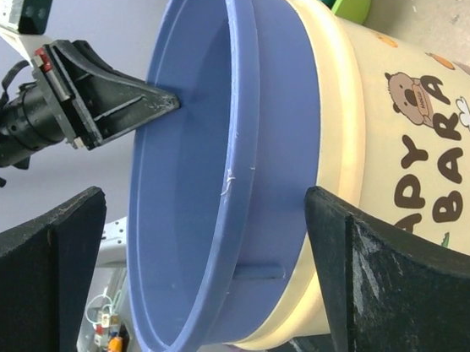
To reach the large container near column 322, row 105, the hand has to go right.
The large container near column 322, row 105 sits 14.7 cm from the camera.
